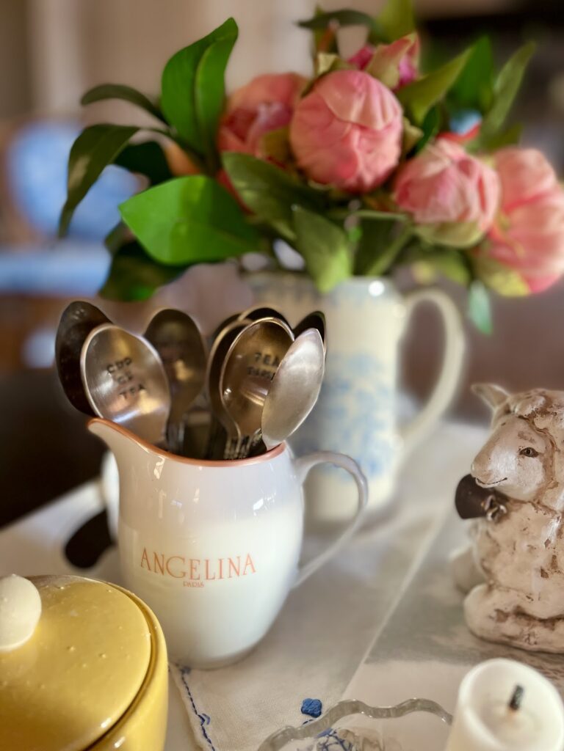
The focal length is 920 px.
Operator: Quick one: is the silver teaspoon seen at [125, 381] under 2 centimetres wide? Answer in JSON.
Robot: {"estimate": false}
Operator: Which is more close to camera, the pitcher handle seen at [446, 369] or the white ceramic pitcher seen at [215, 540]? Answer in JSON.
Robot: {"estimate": "white ceramic pitcher"}
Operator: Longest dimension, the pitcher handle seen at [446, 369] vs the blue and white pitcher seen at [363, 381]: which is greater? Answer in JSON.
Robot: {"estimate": "blue and white pitcher"}
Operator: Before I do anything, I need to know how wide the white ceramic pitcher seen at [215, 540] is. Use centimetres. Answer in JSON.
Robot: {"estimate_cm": 10.5}
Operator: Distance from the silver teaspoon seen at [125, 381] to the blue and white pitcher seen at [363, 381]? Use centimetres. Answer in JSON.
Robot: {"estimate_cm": 13.1}
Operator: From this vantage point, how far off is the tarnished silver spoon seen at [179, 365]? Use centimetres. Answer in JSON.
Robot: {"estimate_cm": 40.8}
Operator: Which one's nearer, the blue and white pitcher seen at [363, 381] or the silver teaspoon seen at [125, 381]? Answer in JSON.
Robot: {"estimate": "silver teaspoon"}
